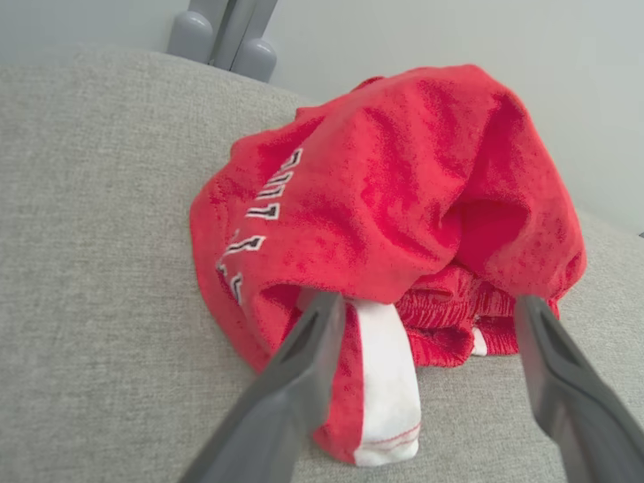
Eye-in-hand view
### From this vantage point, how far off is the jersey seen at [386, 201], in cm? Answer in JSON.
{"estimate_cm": 13.4}

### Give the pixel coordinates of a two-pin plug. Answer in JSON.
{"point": null}

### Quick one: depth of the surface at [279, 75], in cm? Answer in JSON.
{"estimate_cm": 59.1}

